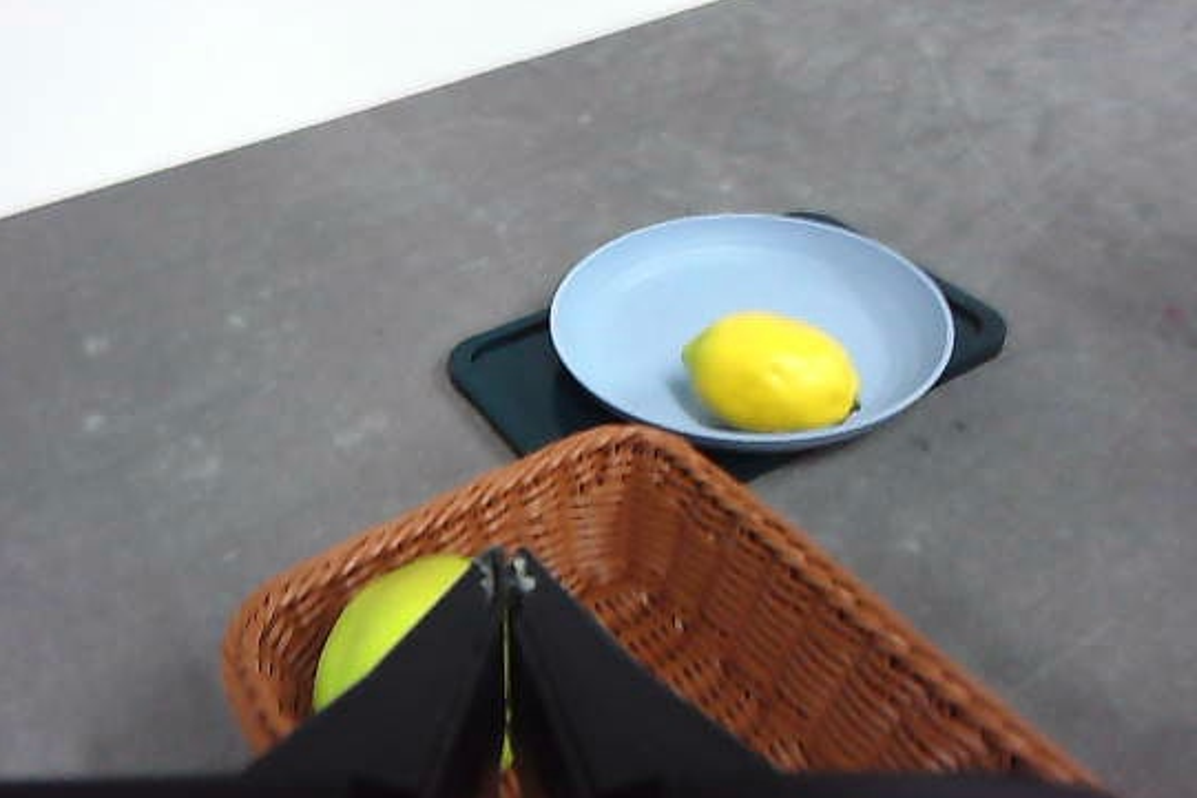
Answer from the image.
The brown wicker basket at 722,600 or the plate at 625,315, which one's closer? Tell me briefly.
Going with the brown wicker basket.
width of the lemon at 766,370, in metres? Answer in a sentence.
I'd say 0.074 m.
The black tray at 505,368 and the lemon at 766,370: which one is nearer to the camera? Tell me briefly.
The lemon.
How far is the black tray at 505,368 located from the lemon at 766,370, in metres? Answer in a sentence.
They're about 0.156 m apart.
